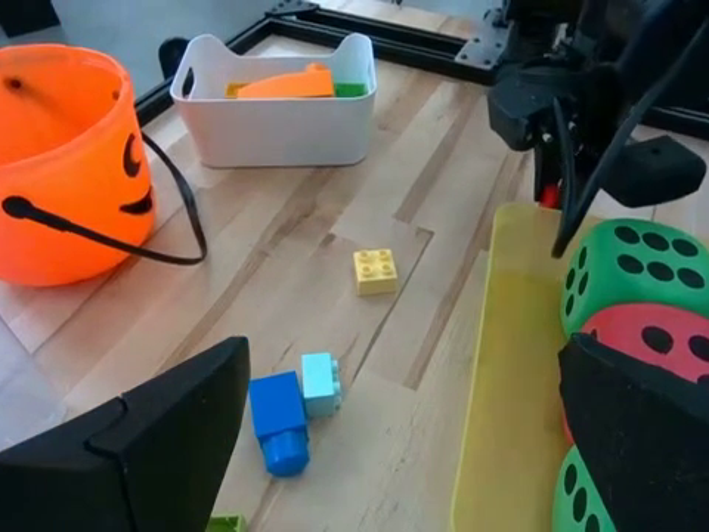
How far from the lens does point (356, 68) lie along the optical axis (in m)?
0.53

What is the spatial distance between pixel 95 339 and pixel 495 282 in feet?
1.06

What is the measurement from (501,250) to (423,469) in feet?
0.64

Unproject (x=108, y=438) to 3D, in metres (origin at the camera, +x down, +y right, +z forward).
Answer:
(0.022, -0.032, 0.062)

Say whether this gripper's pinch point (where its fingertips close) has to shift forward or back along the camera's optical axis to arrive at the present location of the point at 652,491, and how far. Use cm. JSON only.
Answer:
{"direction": "back", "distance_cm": 3.4}

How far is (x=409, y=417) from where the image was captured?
32.8 centimetres

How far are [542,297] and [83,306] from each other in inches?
14.80

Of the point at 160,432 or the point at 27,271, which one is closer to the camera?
the point at 160,432

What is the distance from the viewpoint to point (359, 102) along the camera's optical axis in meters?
0.45

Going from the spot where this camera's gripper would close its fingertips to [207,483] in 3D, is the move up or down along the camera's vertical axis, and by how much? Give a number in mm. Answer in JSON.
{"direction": "down", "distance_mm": 19}

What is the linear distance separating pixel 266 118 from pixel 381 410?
28.9 cm

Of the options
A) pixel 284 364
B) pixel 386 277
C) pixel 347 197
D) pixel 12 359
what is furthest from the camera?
pixel 347 197

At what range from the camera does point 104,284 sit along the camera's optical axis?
40.2 centimetres

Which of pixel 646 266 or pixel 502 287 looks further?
pixel 502 287

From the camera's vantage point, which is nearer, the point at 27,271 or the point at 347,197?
the point at 27,271

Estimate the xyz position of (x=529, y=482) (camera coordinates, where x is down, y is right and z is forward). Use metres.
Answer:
(0.136, 0.110, 0.298)

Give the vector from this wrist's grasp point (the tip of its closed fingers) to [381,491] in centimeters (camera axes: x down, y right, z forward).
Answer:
(12.1, 0.6, 18.7)

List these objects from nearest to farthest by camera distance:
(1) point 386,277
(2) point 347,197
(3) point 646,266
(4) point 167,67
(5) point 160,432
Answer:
(5) point 160,432 < (3) point 646,266 < (1) point 386,277 < (2) point 347,197 < (4) point 167,67

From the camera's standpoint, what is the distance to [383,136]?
542 mm

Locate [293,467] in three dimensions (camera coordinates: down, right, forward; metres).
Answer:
(0.122, -0.037, 0.289)

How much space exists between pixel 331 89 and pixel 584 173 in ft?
0.83

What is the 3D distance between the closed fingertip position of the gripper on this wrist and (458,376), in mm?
255

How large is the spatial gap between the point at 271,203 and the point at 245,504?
10.82 inches

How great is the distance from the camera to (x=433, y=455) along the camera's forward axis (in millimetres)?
311

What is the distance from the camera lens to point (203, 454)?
8.2 centimetres

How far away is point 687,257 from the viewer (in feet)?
1.04

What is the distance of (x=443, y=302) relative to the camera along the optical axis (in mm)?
392
